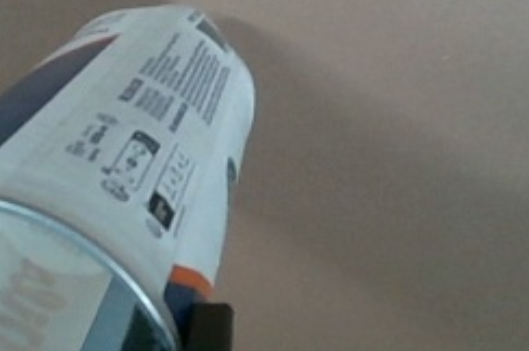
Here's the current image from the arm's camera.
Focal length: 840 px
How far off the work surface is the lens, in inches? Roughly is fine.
14
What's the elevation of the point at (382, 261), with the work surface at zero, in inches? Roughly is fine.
0
